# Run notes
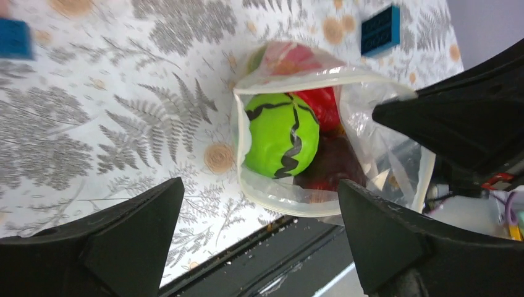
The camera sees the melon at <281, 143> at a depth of 21.5 centimetres.
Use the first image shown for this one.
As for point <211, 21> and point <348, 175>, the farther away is point <211, 21>.
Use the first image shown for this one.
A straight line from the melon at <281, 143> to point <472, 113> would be 13.0 centimetres long.
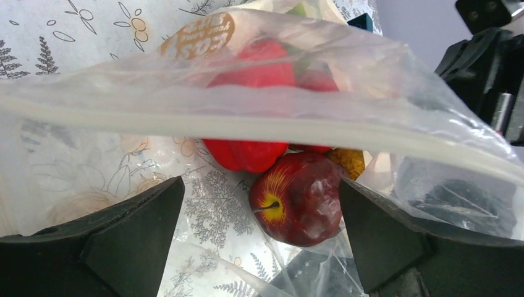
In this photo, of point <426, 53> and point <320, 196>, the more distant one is point <426, 53>.
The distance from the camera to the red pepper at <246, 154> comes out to 18.7 centimetres.
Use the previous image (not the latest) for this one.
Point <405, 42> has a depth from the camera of 53.3 centimetres.
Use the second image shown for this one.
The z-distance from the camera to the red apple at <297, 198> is 19.1 centimetres.
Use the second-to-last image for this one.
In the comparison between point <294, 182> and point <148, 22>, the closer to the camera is point <294, 182>.
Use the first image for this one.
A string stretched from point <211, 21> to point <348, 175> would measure 26.5 centimetres.
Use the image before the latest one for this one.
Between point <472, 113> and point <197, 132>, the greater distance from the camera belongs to point <197, 132>.
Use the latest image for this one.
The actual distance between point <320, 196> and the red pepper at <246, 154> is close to 6.2 centimetres.
